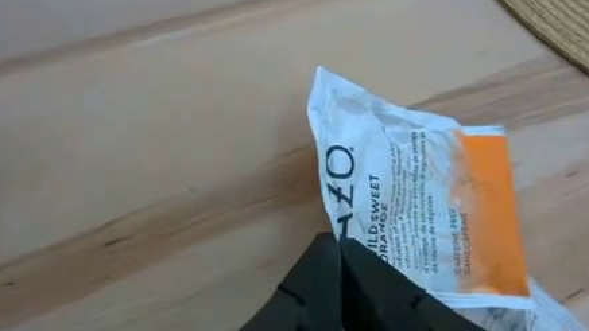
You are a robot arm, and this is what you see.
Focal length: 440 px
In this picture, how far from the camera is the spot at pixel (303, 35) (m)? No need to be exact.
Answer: 0.16
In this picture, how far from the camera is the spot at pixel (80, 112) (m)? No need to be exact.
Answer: 0.14
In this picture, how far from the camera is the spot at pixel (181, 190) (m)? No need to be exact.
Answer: 0.14
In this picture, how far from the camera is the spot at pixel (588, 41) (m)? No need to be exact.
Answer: 0.19
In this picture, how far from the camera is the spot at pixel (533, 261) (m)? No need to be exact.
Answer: 0.16
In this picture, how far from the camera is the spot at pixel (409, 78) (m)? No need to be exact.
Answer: 0.17
